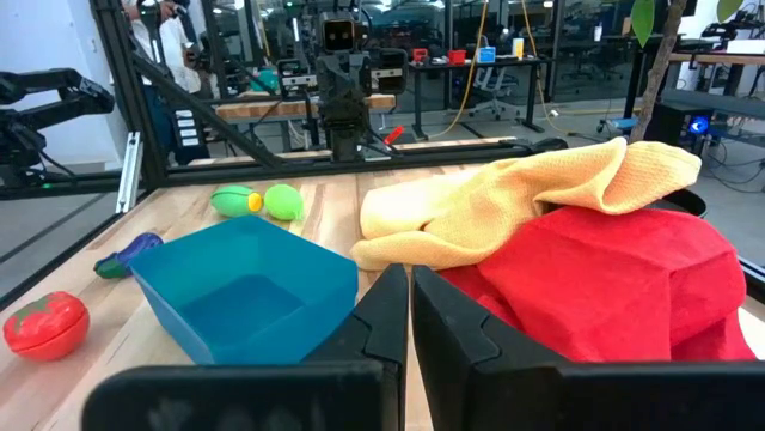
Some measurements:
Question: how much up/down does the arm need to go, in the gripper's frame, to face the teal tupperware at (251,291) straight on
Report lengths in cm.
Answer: 15.9cm down.

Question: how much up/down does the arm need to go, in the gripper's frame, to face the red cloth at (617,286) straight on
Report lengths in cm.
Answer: 7.1cm down.

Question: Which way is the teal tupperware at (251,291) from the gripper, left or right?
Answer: Left.

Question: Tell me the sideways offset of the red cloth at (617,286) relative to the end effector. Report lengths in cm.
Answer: 13.8cm to the right.

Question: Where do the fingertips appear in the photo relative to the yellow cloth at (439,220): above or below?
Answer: Below.

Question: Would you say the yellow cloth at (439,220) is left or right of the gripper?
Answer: Right.

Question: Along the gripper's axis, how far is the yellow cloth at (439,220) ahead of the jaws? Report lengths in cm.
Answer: About 28.9cm.

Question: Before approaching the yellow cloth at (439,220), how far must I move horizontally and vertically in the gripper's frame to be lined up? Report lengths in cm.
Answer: 5.3cm to the right and 9.5cm down.

